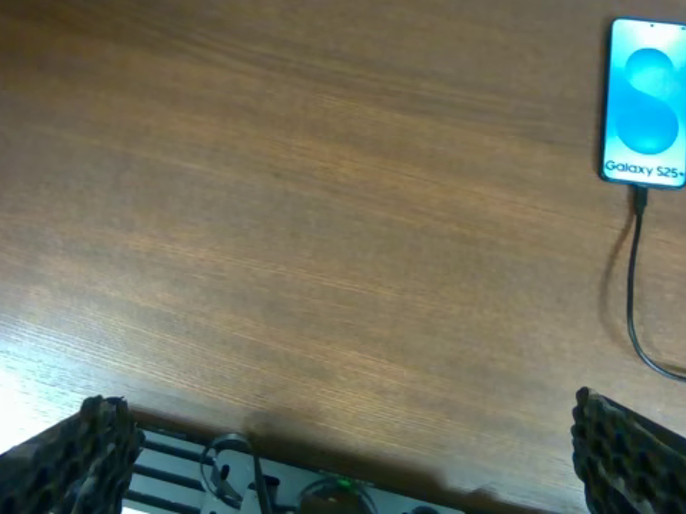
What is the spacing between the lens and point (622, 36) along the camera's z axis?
416 mm

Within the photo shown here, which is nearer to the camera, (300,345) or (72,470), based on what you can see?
(72,470)

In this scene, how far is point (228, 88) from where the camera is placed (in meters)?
0.429

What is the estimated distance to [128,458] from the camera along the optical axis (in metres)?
0.095

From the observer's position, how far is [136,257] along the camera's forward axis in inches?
16.16

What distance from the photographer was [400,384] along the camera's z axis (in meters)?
0.390

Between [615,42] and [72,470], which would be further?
[615,42]

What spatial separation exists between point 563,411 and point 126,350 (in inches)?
14.69

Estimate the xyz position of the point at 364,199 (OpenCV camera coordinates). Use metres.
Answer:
(0.019, -0.051, 0.411)

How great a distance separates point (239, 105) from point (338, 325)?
0.715 ft

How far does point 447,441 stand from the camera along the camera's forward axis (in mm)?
383

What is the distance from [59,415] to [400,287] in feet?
1.005

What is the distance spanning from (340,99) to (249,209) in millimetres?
130

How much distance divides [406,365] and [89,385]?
0.878 ft

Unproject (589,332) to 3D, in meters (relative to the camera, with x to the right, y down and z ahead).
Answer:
(0.212, 0.065, 0.391)

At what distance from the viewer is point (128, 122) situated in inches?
16.80

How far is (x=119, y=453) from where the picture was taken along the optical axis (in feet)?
0.300

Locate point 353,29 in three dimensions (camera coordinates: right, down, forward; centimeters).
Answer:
(1.0, -21.3, 43.3)

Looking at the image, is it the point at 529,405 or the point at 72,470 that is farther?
the point at 529,405

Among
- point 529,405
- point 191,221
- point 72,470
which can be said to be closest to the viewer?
point 72,470

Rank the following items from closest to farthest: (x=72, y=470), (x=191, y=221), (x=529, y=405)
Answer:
(x=72, y=470) < (x=529, y=405) < (x=191, y=221)

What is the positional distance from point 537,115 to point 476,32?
9.8cm

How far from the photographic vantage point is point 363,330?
1.302ft
